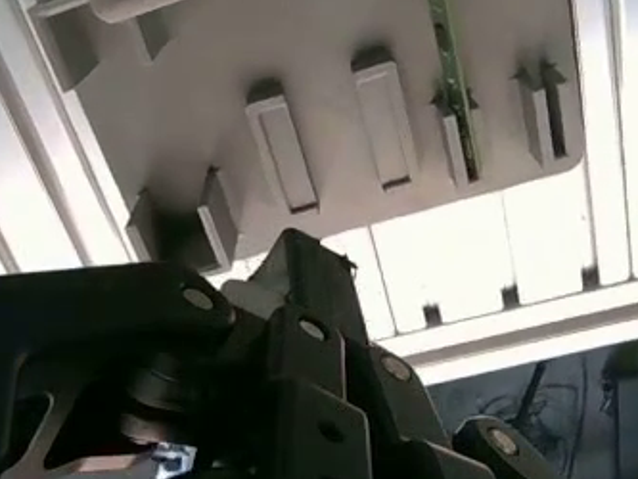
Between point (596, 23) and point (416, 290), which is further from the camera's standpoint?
point (416, 290)

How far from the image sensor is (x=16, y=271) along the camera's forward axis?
38.3cm

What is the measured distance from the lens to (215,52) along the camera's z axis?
0.328 m

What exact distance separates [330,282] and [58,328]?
2.76 inches

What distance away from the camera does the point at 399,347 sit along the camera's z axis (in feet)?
1.329

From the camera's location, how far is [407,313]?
1.300ft

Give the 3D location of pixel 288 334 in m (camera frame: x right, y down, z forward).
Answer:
(-0.005, 0.015, 0.118)

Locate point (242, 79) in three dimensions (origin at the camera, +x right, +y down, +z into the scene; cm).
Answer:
(-3.3, -6.8, 33.3)

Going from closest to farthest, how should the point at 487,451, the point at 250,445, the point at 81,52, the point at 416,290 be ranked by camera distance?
the point at 250,445
the point at 487,451
the point at 81,52
the point at 416,290

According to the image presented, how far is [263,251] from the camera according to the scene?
0.370 meters

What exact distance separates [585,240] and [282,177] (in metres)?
0.155

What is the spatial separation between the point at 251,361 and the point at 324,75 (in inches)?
9.26

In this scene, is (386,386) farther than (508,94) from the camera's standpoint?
No

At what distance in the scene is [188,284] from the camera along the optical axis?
0.385 feet

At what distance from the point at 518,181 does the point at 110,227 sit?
19.5 cm

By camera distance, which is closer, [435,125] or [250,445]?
[250,445]

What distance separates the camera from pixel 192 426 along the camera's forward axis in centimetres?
11.1

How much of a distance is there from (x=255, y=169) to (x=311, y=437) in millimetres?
268

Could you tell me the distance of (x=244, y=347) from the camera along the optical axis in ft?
0.386

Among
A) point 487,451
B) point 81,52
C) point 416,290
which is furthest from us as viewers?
point 416,290

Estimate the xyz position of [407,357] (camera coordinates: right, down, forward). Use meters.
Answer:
(0.047, 0.064, 0.411)

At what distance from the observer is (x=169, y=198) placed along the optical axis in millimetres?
357

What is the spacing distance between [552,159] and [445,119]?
0.049 m
